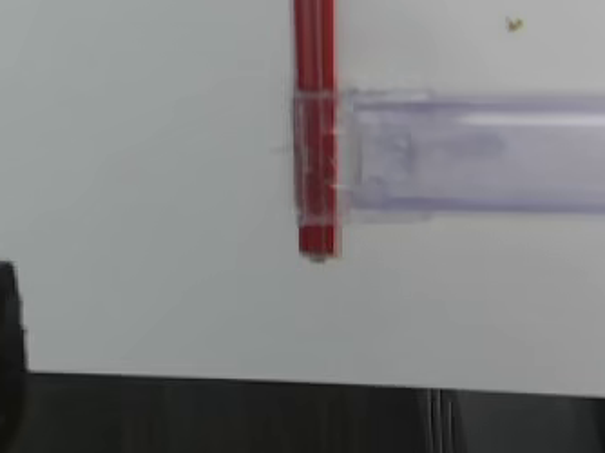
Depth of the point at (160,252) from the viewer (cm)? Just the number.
26.8

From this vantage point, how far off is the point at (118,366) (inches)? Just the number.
11.5

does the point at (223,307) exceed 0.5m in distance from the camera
no

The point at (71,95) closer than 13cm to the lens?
no

